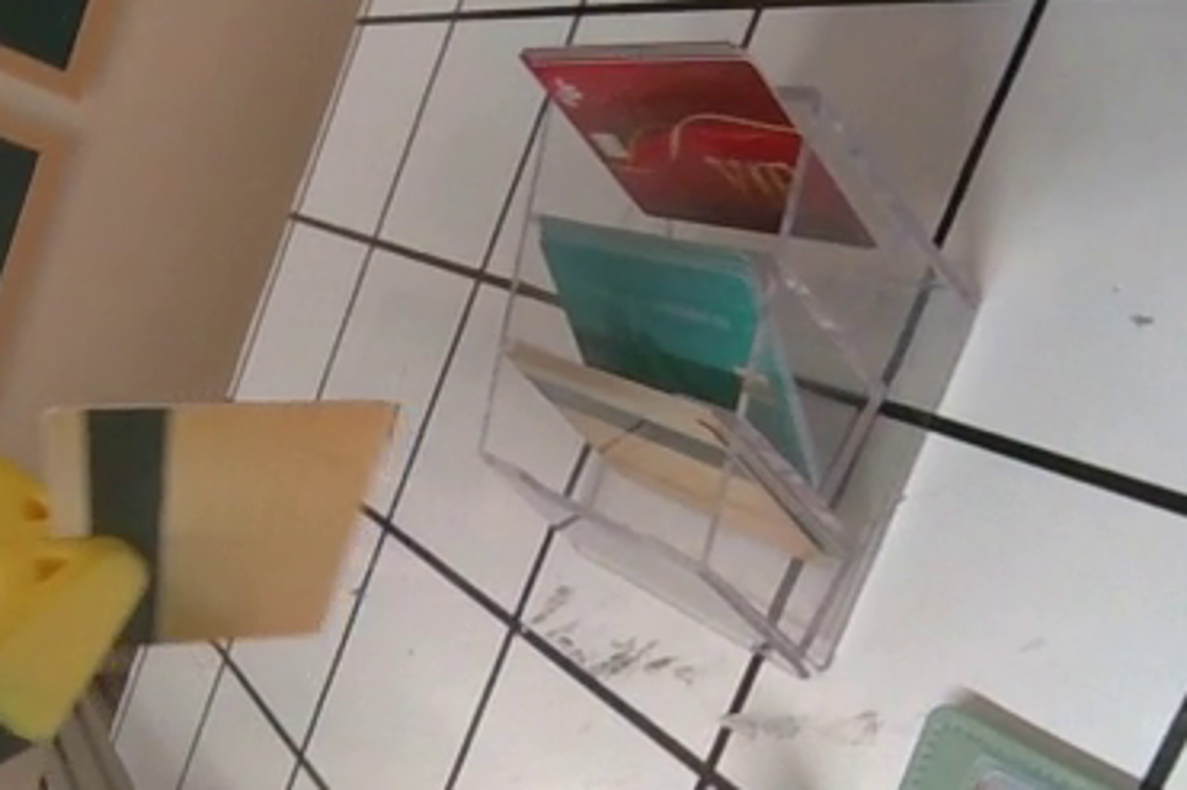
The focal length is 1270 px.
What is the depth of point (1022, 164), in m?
0.279
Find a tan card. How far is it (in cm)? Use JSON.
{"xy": [238, 519], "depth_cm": 21.0}
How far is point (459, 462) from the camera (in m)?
0.450
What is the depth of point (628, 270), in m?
0.297
